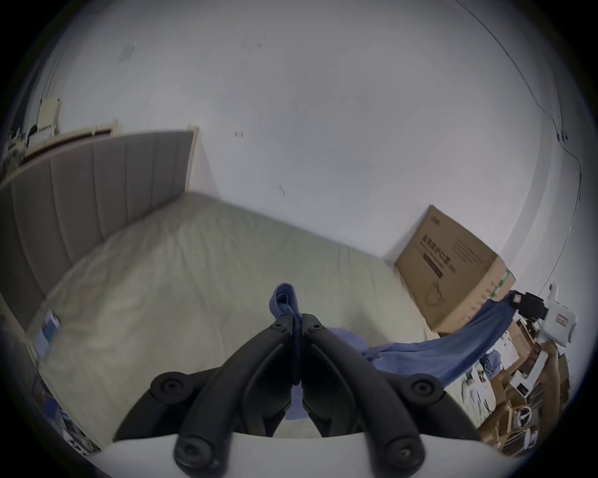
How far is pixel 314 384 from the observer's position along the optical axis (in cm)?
7.6

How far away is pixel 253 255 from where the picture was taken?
2.231 ft

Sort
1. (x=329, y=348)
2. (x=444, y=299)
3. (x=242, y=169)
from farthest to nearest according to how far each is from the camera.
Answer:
(x=242, y=169), (x=444, y=299), (x=329, y=348)

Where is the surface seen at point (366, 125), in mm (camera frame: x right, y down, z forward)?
(357, -605, 769)

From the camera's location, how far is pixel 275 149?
86.0 cm

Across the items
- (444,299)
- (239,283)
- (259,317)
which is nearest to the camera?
(259,317)

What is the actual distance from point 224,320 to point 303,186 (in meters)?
0.779

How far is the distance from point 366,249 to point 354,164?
567mm

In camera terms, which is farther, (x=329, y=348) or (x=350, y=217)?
(x=350, y=217)

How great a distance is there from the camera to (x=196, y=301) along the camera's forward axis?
417mm

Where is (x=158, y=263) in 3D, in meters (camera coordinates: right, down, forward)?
(-0.453, 0.077, 0.449)

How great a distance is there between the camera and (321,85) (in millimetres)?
674

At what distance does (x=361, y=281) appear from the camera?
2.636 feet

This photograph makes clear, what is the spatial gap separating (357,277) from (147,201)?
1054mm

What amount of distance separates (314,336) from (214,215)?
2.841 ft

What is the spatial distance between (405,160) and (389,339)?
928 millimetres

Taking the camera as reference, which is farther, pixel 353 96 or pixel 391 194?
pixel 391 194

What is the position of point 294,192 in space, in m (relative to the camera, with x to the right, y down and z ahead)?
(-0.027, -0.266, 0.975)

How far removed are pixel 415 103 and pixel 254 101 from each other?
899 millimetres

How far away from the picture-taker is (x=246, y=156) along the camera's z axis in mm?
879

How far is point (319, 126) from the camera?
79.1 centimetres

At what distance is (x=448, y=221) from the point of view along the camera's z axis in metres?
0.782

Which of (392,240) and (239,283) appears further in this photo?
(392,240)
